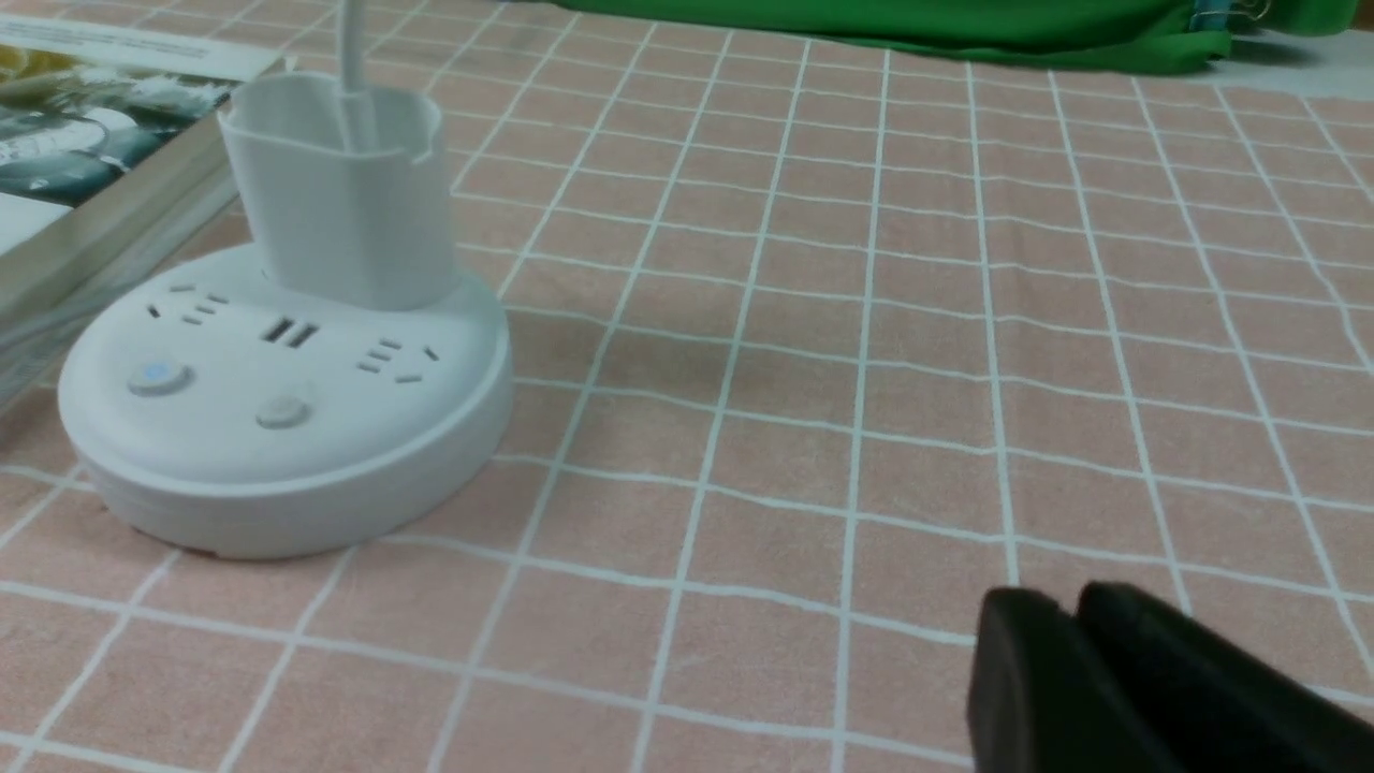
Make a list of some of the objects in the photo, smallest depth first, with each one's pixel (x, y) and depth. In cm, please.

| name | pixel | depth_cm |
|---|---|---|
| white electric toothbrush charger | [326, 380] | 29.6 |
| magazine | [106, 133] | 38.5 |

